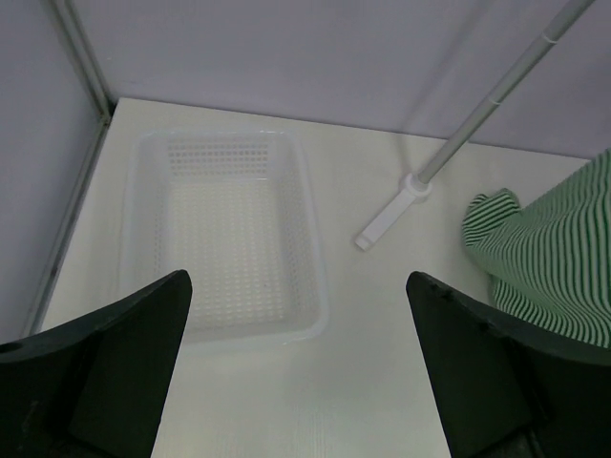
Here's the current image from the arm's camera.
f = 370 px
1. If you measured from the camera, would pixel (418, 435) or pixel (459, 91) be closer?
A) pixel (459, 91)
B) pixel (418, 435)
B)
2. What is the range offset of pixel (423, 309) behind pixel (38, 429)?
A) 3 inches
B) 1 inch
C) 5 inches
D) 10 inches
A)
3. Find the depth of pixel (284, 66).
A) 41 inches
B) 26 inches
B)
